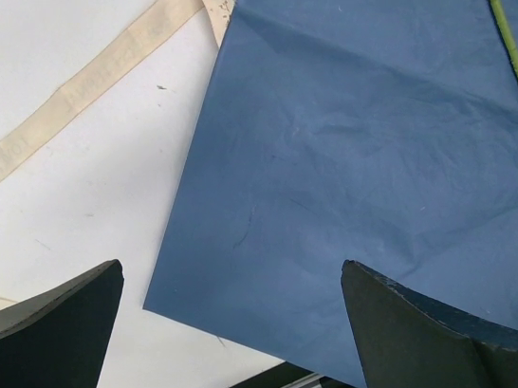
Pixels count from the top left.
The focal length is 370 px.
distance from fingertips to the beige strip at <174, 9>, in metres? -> roughly 0.221 m
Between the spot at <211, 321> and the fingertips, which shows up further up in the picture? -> the fingertips
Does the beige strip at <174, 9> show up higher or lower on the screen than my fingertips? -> higher
